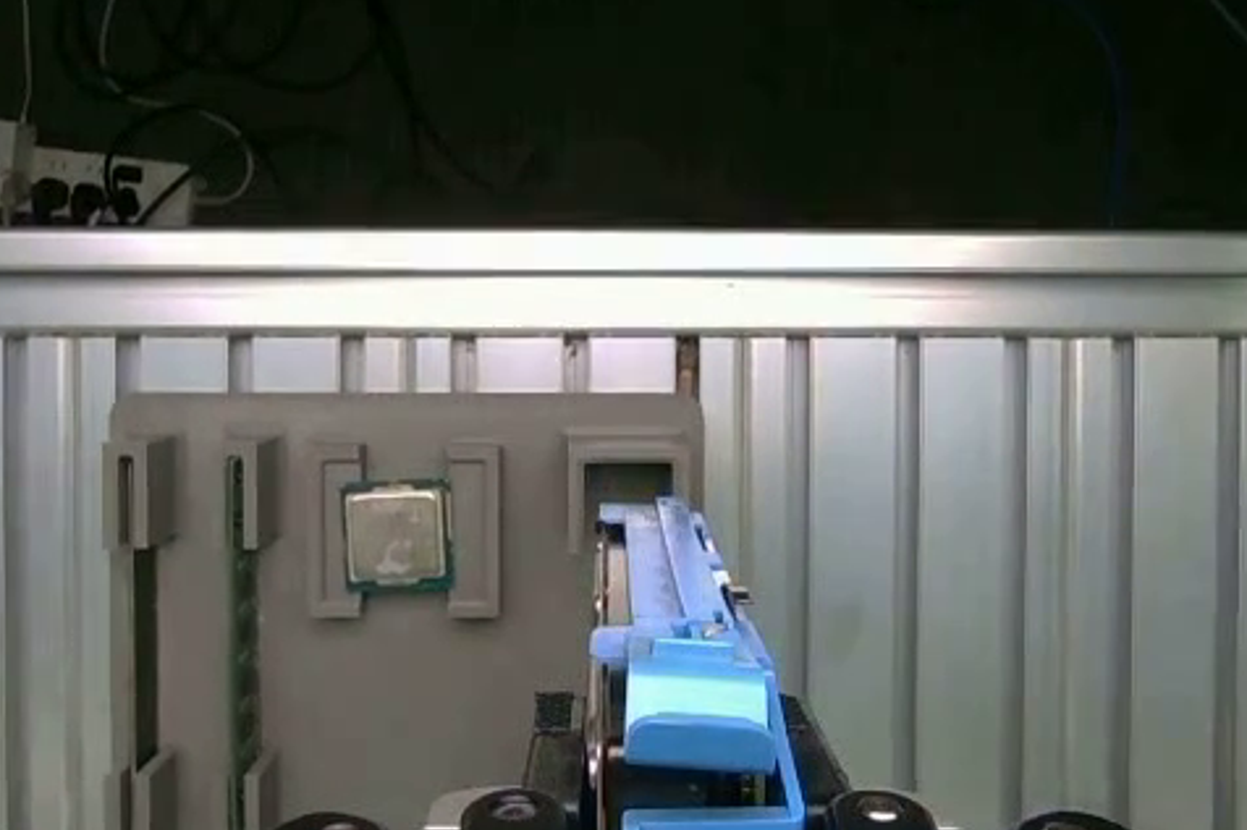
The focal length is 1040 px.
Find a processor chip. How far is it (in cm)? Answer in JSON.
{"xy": [396, 535], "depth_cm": 34.9}
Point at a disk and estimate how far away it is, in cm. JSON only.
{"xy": [687, 700], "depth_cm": 13.0}
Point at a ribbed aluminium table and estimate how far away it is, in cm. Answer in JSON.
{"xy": [1091, 556], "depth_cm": 37.6}
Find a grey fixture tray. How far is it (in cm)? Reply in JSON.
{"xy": [409, 739], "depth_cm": 36.2}
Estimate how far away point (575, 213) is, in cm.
119.5
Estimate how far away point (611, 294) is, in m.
0.37
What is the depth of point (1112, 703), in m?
0.38
